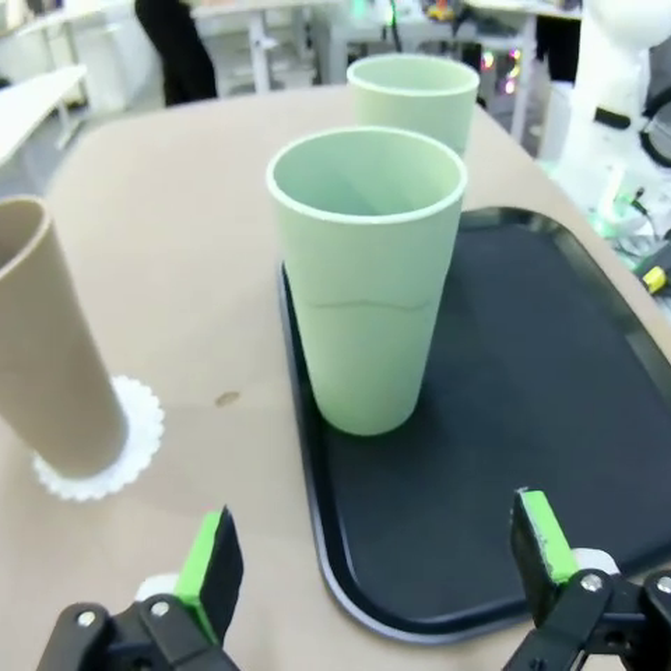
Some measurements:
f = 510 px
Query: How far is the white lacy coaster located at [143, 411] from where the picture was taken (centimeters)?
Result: approximately 32.4 centimeters
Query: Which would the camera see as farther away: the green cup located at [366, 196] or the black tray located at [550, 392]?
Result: the black tray
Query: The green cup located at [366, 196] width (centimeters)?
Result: approximately 7.5 centimeters
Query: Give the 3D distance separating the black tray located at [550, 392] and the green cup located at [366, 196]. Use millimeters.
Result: approximately 180 millimeters
